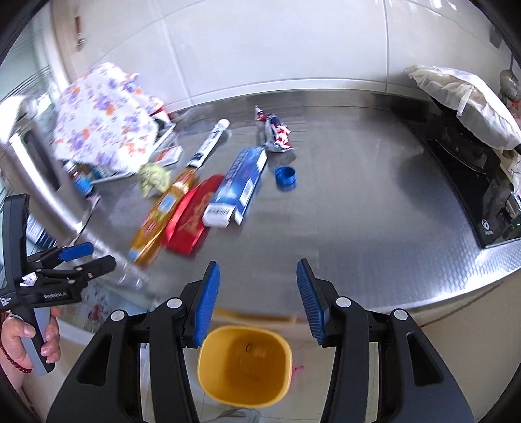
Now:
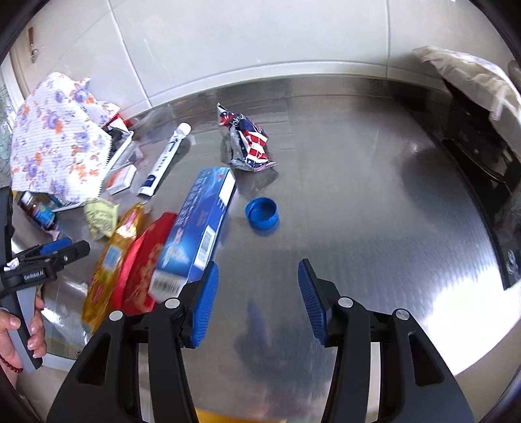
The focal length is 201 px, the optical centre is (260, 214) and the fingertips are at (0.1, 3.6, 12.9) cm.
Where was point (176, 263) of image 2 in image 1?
[227, 198]
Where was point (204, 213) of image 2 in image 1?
[247, 172]
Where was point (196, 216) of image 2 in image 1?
[242, 173]
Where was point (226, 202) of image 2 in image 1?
[261, 169]
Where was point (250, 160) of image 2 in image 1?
[277, 144]
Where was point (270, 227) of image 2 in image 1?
[291, 183]
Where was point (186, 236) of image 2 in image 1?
[235, 183]
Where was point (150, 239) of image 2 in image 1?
[202, 190]
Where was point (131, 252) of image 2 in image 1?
[184, 200]
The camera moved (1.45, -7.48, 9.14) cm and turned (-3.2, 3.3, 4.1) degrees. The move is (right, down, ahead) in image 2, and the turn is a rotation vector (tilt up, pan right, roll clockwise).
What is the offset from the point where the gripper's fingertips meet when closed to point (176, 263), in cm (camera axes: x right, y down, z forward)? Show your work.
Same point in image 1: (227, 198)
Lens distortion: small
Without the rotation = (227, 198) rotated by (3.2, -3.3, -4.1) degrees = (213, 189)
Parallax in y = 189 - 263 = -74 px
Pixels from centre = 189 - 214 = -25 px
Depth = (focal length * move down - pixels from centre * move ahead) / parallax = (201 * (-7.48) - (-25) * 9.14) / (-74) = (-1503.48 - (-228.5)) / (-74) = -1274.98 / (-74) = 17.2 cm
Right of the camera: about -7.7 cm
Down from the camera: about 4.5 cm
Offset = (right, down, depth) - fingertips = (-7.7, 4.5, 17.2) - (0.1, 3.6, 12.9) = (-7.8, 0.9, 4.3) cm
Is that point where the fingertips would close? no
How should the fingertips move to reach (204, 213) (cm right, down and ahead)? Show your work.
Same point in image 1: (247, 172)
Lens distortion: small
Without the rotation = (247, 172) rotated by (3.2, -3.3, -4.1) degrees = (232, 161)
Parallax in y = 161 - 213 = -52 px
Pixels from centre = 161 - 214 = -53 px
Depth = (focal length * move down - pixels from centre * move ahead) / parallax = (201 * (-7.48) - (-53) * 9.14) / (-52) = (-1503.48 - (-484.42)) / (-52) = -1019.06 / (-52) = 19.6 cm
Right of the camera: about -5.6 cm
Down from the camera: about 0.0 cm
Offset = (right, down, depth) - fingertips = (-5.6, 0.0, 19.6) - (0.1, 3.6, 12.9) = (-5.7, -3.6, 6.7) cm
Is that point where the fingertips would close? no
